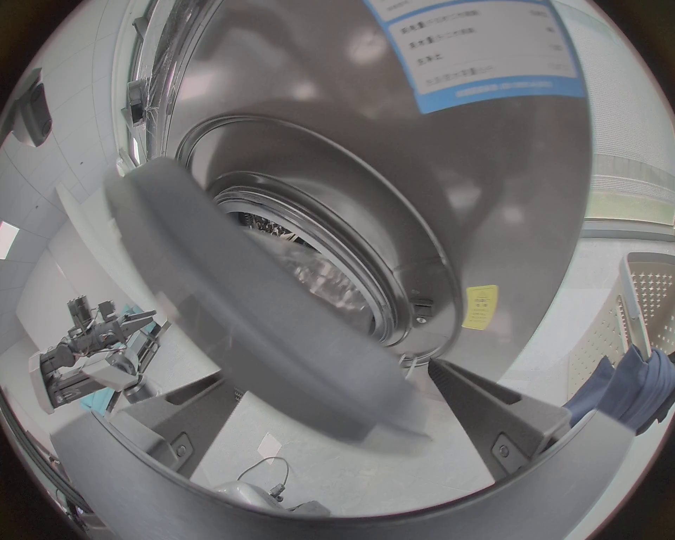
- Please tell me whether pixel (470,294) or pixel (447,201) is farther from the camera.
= pixel (470,294)
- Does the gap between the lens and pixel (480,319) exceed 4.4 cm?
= yes
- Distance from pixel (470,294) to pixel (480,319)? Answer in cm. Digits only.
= 3
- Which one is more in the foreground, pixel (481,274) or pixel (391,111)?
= pixel (391,111)
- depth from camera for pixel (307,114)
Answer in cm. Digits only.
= 7
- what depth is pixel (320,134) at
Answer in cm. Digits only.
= 7
